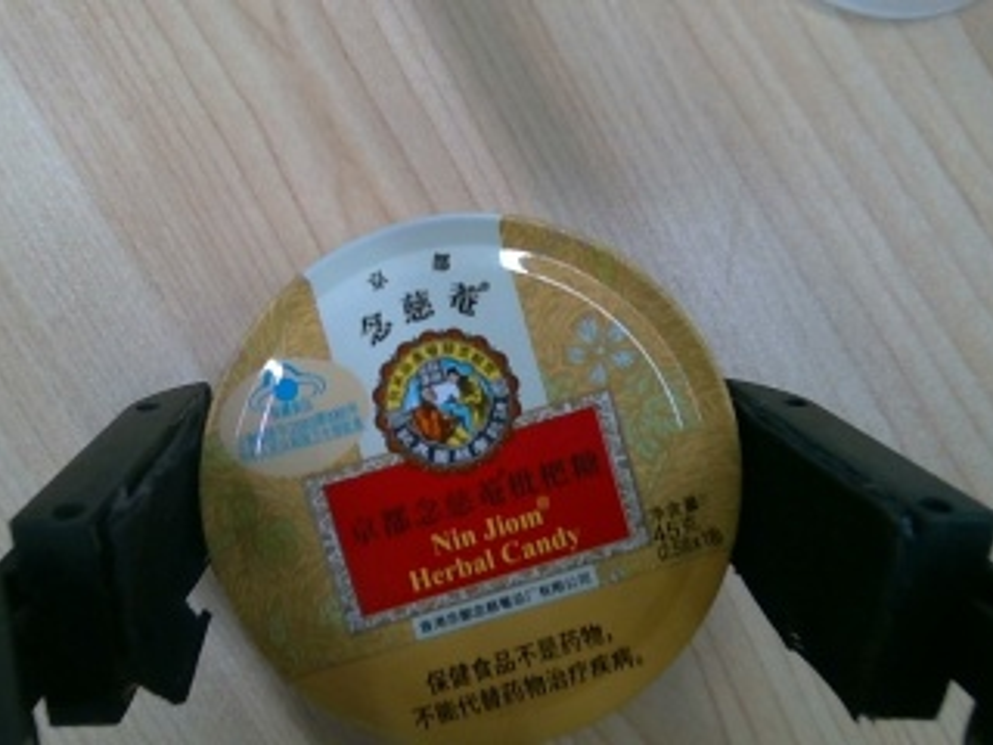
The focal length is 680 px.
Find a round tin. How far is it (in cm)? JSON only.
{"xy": [473, 457], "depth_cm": 7.6}
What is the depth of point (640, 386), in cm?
7.6
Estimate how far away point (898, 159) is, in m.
0.11
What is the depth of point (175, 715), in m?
0.11
